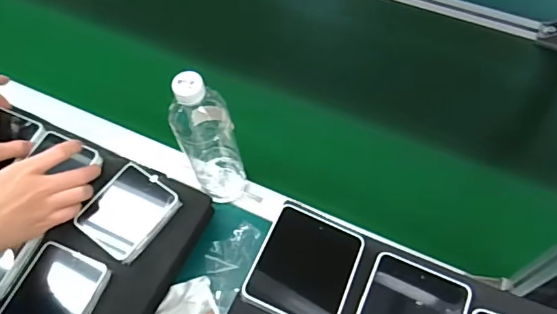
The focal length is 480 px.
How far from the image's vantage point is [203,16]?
2.210m

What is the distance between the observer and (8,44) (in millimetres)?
1170

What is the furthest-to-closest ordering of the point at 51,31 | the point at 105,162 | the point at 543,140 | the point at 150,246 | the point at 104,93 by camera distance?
the point at 104,93, the point at 51,31, the point at 543,140, the point at 105,162, the point at 150,246

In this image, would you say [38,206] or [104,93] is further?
[104,93]

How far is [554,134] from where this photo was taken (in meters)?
0.874

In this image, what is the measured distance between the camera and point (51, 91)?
1.272 metres

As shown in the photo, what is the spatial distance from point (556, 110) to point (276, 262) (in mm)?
571

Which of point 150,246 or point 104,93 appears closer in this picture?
point 150,246

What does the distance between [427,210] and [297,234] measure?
44.1 centimetres

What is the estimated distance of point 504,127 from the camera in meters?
0.966

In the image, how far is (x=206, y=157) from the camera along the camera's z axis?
633 millimetres

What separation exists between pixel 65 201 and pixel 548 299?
0.522m

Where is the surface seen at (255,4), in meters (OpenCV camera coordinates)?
(-0.101, -0.660, 2.077)

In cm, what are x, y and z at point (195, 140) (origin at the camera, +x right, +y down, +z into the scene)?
(-10.3, -2.1, 58.9)

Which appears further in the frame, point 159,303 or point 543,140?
point 543,140

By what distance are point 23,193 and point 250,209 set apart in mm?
274

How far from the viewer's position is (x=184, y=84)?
1.551 feet

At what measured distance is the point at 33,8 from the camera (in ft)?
3.817

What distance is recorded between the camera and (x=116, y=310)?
53.9cm

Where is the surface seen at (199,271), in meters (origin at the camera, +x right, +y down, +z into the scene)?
(-0.103, 0.150, 0.627)

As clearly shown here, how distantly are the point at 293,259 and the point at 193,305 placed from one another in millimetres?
231

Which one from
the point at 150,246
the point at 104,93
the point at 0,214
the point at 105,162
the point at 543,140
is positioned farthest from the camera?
the point at 104,93

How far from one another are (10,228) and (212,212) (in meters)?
0.240
